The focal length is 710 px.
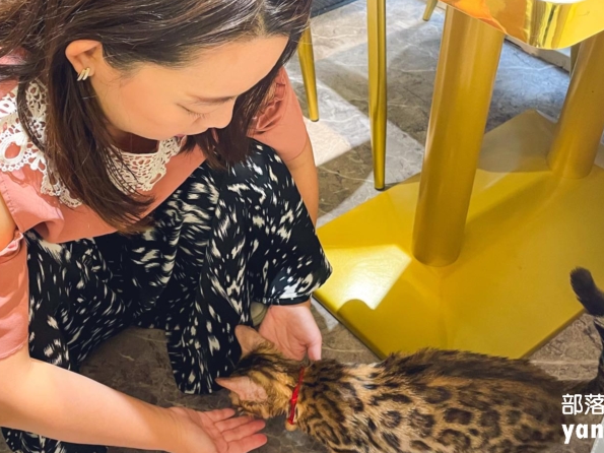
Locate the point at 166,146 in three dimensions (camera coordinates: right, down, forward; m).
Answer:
(-0.16, -0.10, 0.84)

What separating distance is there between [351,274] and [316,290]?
0.23 ft

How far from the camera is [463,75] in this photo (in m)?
1.02

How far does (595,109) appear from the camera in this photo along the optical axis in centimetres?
133

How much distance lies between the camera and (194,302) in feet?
3.38

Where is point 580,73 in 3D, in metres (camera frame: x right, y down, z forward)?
(0.49, -0.27, 1.29)

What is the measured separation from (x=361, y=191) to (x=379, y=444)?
651 millimetres

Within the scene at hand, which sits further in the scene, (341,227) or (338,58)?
(338,58)

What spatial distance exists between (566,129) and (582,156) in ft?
0.24

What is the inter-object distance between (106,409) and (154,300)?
246 mm

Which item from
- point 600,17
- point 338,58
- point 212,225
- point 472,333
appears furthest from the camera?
point 338,58

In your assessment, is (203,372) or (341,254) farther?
(341,254)

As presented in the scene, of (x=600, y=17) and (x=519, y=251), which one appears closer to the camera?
(x=600, y=17)

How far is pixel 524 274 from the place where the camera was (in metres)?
1.30

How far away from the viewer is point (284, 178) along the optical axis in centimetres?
101

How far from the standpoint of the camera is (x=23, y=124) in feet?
2.29

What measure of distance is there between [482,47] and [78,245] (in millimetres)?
606

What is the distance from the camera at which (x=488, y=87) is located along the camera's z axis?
40.9 inches

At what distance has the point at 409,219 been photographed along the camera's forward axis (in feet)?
4.57

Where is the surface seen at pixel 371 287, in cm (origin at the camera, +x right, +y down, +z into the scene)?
(12, 11, 128)

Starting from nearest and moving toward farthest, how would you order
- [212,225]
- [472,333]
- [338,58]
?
[212,225]
[472,333]
[338,58]

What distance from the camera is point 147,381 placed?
3.84 ft

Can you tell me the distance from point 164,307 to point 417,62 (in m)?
1.07
